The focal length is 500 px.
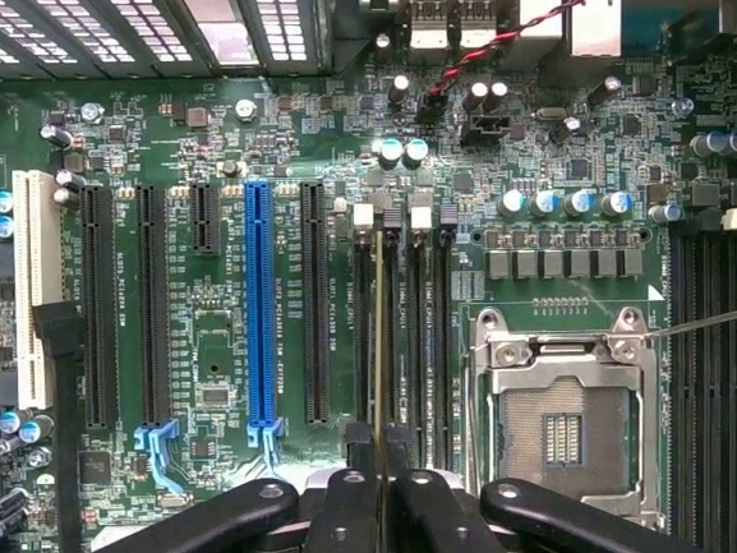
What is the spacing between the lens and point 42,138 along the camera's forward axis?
18.1cm

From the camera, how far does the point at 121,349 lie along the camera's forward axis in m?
0.190

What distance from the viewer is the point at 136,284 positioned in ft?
0.626

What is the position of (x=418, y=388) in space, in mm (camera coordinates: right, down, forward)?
(19, 44, 195)

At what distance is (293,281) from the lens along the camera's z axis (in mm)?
194

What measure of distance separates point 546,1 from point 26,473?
25.7cm

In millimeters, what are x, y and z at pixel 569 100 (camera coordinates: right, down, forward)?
(79, -69, 200)

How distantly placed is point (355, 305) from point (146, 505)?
11.4cm

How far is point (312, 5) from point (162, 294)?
11.4 cm

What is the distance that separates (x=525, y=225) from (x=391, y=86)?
7.4 cm

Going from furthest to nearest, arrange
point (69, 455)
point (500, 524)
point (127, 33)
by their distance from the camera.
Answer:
point (69, 455) → point (127, 33) → point (500, 524)

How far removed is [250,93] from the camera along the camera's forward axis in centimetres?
19.4

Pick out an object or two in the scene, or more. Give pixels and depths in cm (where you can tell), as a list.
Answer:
- ram (378, 331)
- open CPU socket (560, 420): 19.7 cm

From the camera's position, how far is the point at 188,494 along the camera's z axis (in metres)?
0.192

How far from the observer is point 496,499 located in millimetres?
98

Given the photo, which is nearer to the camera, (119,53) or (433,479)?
(433,479)

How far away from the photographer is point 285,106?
0.637 feet

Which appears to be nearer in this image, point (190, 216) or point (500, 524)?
point (500, 524)
